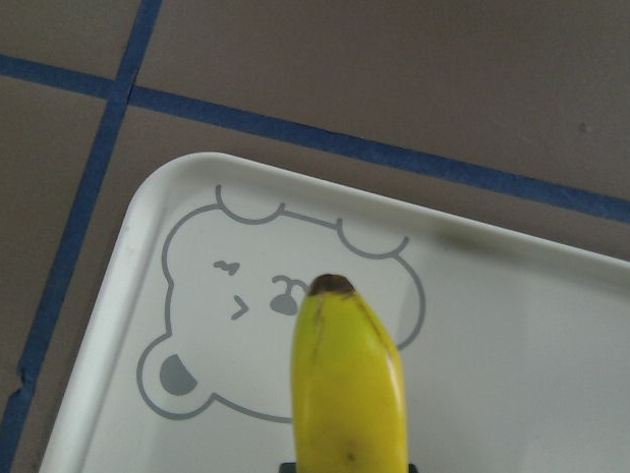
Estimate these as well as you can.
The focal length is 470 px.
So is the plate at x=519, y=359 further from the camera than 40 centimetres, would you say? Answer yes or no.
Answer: No.
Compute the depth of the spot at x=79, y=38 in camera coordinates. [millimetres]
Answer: 225 millimetres.
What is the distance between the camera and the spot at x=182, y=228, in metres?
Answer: 0.205 metres.
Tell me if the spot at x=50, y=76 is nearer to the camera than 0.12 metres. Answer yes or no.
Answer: No.
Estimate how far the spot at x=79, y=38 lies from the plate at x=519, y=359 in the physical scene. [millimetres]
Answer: 244 millimetres.
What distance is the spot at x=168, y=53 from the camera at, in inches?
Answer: 8.7 inches.
